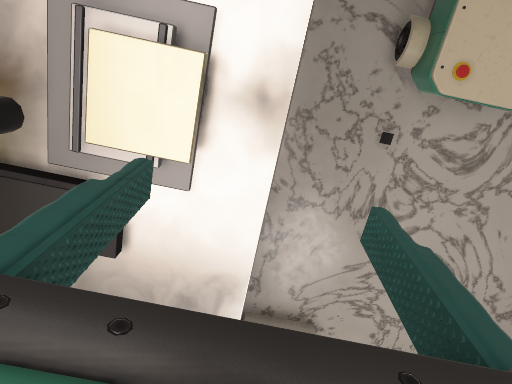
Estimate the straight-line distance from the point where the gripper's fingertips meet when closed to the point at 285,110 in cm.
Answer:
18.6

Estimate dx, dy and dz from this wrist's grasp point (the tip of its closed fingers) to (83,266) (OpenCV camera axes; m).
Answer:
(-0.068, 0.022, -0.075)

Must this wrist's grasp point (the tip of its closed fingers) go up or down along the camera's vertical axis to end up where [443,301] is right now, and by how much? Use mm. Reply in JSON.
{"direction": "down", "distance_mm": 33}

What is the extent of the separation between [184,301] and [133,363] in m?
0.42

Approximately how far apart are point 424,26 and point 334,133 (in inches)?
15.93

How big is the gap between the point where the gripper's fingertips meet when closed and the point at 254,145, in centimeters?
18.2

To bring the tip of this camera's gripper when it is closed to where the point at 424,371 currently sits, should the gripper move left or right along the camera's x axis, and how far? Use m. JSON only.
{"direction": "right", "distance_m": 0.033}

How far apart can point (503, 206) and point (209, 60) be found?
4.449ft

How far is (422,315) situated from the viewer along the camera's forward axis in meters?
0.13

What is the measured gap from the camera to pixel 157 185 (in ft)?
1.32

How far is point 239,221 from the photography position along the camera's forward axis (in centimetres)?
41.3

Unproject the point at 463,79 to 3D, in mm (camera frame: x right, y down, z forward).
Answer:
(555, -301, 939)

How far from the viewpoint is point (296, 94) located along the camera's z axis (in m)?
1.18

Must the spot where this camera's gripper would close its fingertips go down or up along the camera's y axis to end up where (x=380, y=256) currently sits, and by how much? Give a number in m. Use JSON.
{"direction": "down", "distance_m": 0.027}

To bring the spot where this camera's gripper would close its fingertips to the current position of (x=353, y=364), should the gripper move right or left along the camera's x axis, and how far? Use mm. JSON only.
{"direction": "right", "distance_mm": 17}

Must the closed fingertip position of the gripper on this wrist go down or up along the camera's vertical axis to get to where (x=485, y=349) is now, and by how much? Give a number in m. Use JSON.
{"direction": "down", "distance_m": 0.040}

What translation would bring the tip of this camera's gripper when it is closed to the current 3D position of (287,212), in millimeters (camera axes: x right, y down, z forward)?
(117, 72, 1121)

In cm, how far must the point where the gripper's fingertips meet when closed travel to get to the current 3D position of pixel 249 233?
21.5

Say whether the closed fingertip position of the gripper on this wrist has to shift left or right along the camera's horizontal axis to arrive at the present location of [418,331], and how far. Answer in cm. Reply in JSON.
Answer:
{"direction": "right", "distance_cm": 5.9}

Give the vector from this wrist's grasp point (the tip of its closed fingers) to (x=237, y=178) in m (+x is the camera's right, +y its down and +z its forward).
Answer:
(-0.023, -0.021, 0.187)
